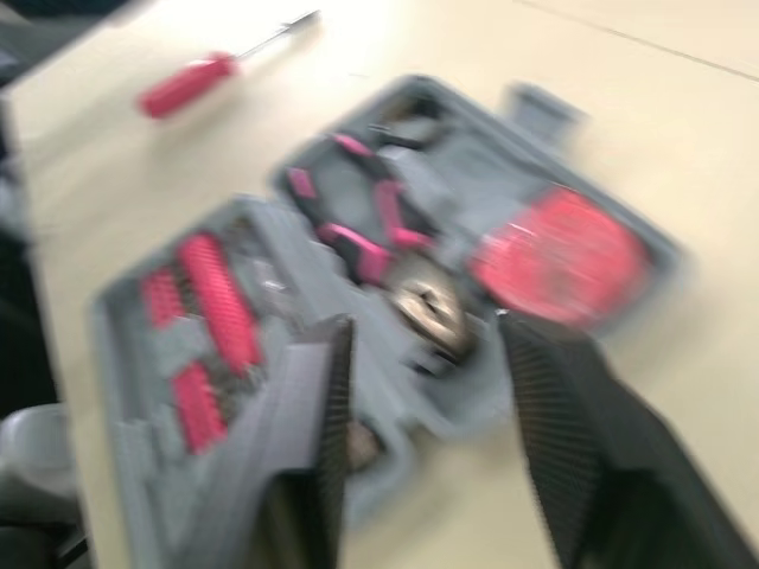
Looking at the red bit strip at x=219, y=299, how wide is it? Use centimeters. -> 2.3 centimeters
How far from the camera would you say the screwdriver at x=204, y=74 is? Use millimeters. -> 395 millimeters
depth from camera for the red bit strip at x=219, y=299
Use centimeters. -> 24.2 centimeters
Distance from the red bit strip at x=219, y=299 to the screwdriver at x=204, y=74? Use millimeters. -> 252 millimeters
